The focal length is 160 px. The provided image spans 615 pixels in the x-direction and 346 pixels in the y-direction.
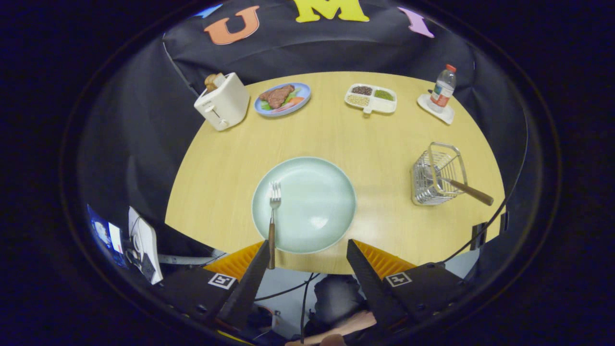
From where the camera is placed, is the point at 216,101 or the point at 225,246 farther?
the point at 216,101

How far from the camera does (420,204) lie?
0.802 ft

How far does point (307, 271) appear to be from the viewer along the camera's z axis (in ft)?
0.796

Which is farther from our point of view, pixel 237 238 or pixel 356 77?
pixel 356 77

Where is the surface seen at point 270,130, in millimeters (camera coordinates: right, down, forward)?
(-124, -156, 435)

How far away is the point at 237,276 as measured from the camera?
0.233 feet

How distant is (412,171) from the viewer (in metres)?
0.280

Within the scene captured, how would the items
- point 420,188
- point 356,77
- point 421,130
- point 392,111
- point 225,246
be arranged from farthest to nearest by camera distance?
1. point 356,77
2. point 392,111
3. point 421,130
4. point 225,246
5. point 420,188

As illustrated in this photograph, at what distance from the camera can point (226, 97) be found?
361 millimetres

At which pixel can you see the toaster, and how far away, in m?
[223,102], 0.365 m

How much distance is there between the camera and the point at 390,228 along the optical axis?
25.2cm

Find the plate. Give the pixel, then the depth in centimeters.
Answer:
(317, 192), 31.1 centimeters

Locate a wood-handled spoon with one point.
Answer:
[468, 191]

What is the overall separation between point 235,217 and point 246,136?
0.928 ft

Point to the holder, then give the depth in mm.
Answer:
(435, 180), 183 mm

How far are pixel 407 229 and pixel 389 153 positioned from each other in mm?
203

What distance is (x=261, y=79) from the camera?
682mm

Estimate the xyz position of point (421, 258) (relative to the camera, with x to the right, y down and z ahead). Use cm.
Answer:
(21.8, 18.9, 20.1)

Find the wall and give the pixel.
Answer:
(134, 125)

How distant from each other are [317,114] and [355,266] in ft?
1.450

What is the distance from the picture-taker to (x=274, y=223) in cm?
27.1

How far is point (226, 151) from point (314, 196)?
330 millimetres

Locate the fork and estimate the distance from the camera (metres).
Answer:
[274,205], 0.307 metres
